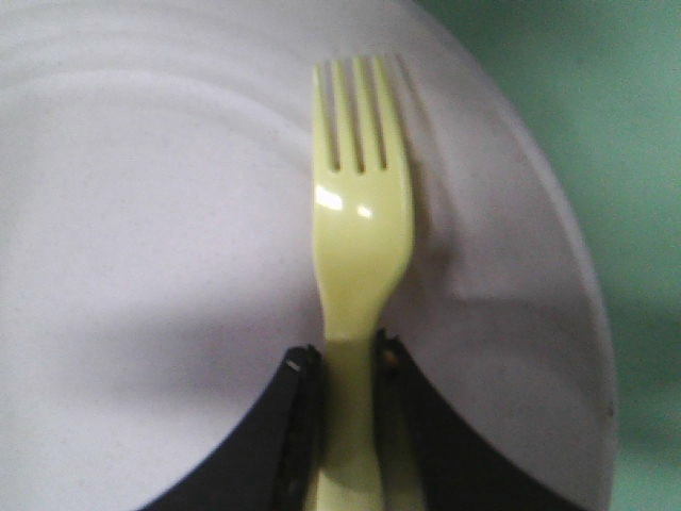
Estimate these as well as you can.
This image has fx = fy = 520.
What is the distance between the camera and point (287, 426)? Round it.
=> About 8cm
Is the gap between the camera and point (604, 124) smaller than 17cm? (Y/N)
=> Y
At what distance from the camera does point (461, 261) appear? Round it.
=> About 12cm
the camera and point (529, 252) less than 5cm apart? (Y/N)
=> N
I'd like to know the distance between point (238, 122) and point (287, 426). Round it.
=> About 8cm
What's the as-the-crow-flies distance from point (330, 146) to point (461, 261)? Round it.
=> About 4cm
